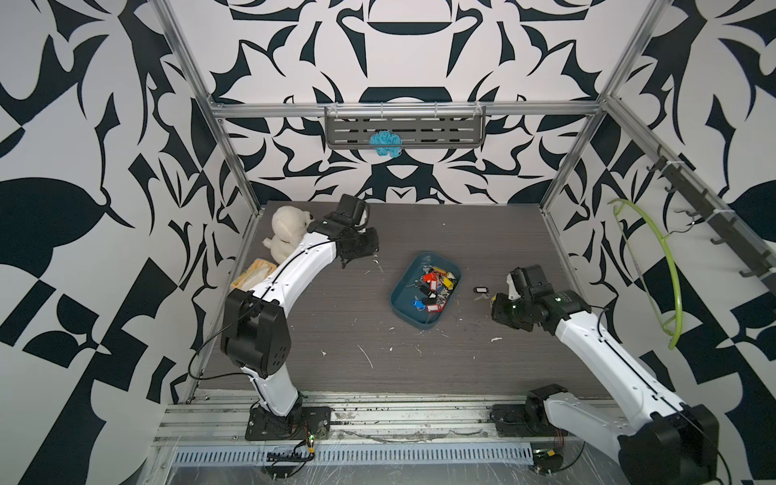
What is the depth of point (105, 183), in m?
0.603
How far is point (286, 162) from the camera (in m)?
1.105
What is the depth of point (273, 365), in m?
0.485
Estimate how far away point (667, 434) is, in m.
0.386
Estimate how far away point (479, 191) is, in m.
1.224
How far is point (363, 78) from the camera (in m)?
0.882
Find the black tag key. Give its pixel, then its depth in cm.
(483, 292), 98.5 cm
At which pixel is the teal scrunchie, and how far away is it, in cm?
(385, 143), 92.3 cm
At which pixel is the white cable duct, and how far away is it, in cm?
(250, 455), 71.4 cm
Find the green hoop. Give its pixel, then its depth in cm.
(675, 340), 65.7 cm
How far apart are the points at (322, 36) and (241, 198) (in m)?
0.659
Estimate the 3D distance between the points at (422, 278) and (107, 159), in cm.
83.1
